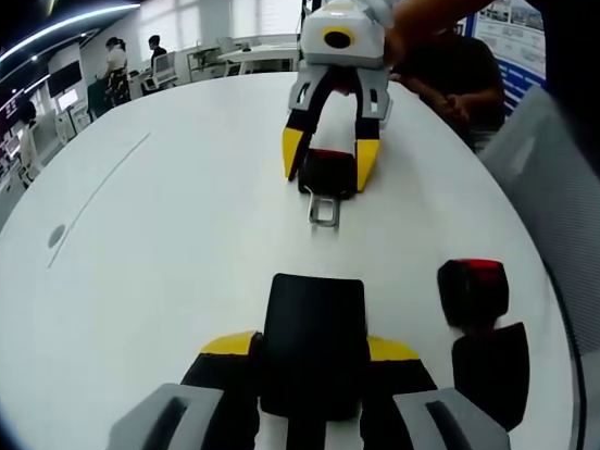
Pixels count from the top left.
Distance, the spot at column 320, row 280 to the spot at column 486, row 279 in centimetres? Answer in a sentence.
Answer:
The Euclidean distance from the spot at column 320, row 280 to the spot at column 486, row 279 measures 11.2 cm.
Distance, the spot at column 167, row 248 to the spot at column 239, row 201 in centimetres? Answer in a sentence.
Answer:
The Euclidean distance from the spot at column 167, row 248 to the spot at column 239, row 201 measures 7.7 cm.
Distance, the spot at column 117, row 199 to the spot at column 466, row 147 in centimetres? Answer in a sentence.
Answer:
The Euclidean distance from the spot at column 117, row 199 to the spot at column 466, row 147 measures 53.1 cm.
